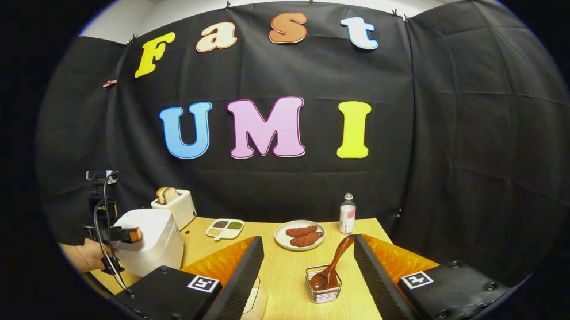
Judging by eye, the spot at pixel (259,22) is 69 centimeters from the camera.
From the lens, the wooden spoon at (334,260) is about 36 centimeters away.
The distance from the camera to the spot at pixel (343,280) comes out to 40 centimeters.
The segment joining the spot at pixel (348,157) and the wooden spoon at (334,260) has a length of 57 centimeters.
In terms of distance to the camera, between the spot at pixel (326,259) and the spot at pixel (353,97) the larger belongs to the spot at pixel (353,97).
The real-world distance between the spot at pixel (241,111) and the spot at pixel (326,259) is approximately 77 centimeters.
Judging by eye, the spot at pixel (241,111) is 81 centimeters from the camera.
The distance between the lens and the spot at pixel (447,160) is 57 centimeters.
